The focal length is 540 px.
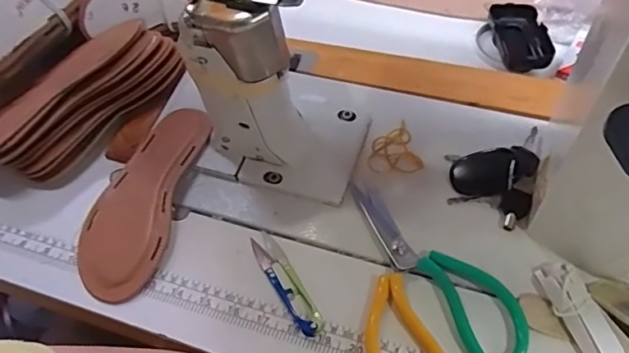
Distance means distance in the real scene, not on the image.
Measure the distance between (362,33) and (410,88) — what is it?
0.14 m

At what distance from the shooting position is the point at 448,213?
461 mm

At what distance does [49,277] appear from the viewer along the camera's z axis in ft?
1.48

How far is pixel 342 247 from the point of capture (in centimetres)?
45.5

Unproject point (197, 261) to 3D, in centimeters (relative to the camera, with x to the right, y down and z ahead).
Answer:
(-10.0, 7.2, 45.8)

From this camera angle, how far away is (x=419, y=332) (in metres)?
0.40

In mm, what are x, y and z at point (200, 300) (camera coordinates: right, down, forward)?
(-92, 100, 434)

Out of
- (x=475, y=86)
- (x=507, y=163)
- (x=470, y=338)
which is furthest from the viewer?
(x=475, y=86)

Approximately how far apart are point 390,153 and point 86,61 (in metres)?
0.31

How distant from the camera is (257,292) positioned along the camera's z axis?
1.421ft

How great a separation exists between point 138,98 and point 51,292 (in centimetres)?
20.3

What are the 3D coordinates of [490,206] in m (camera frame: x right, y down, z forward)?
(0.150, 0.025, 0.456)

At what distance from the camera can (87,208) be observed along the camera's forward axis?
0.49m

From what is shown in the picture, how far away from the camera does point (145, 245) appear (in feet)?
1.48

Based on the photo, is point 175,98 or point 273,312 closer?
point 273,312

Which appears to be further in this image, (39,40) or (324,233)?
(39,40)

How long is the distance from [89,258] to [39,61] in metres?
0.24

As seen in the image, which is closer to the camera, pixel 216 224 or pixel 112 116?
pixel 216 224

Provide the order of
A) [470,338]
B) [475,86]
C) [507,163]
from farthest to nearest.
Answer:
[475,86] → [507,163] → [470,338]

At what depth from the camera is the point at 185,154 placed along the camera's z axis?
504 mm

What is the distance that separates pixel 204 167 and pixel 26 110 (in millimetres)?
175

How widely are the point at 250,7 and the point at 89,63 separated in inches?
9.67

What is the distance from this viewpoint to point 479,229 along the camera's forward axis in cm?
44.9
